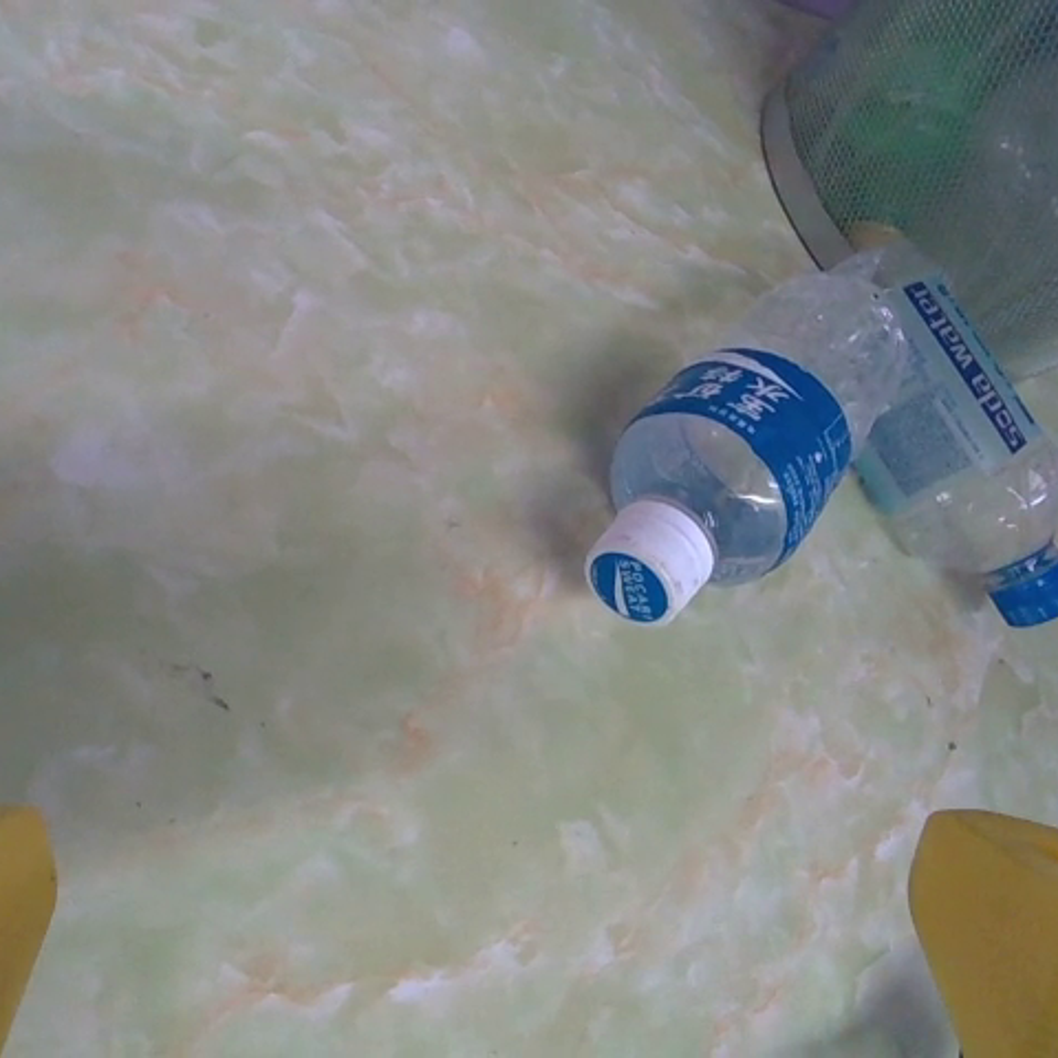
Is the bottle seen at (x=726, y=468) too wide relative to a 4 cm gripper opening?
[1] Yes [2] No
[1]
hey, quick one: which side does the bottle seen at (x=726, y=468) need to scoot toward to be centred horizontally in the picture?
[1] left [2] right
[1]
